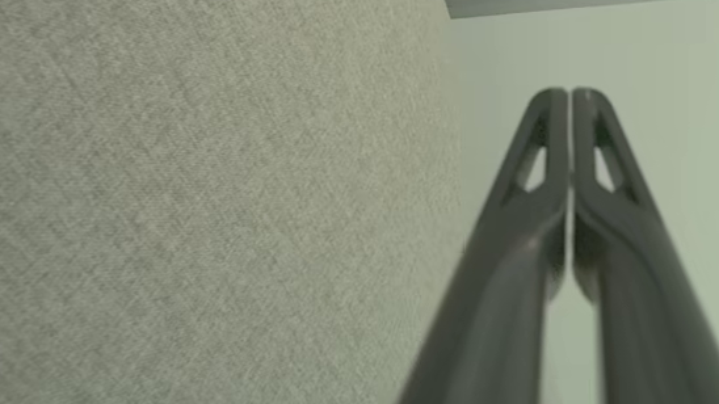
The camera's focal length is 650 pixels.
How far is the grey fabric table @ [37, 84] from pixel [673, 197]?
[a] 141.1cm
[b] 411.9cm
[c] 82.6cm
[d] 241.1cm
c
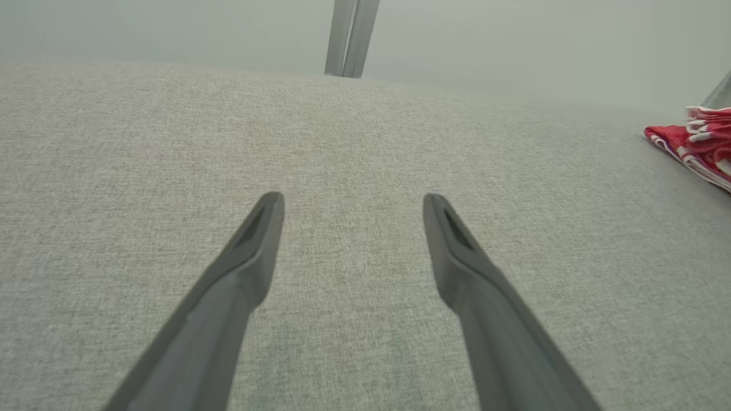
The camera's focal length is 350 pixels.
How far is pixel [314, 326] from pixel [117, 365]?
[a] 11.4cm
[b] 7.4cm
b
